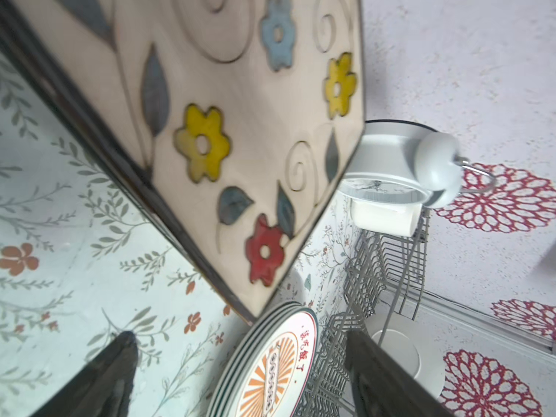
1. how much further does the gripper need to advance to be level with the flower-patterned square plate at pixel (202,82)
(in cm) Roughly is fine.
5 cm
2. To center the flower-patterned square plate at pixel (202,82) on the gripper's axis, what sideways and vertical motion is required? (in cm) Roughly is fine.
2 cm to the left, 8 cm up
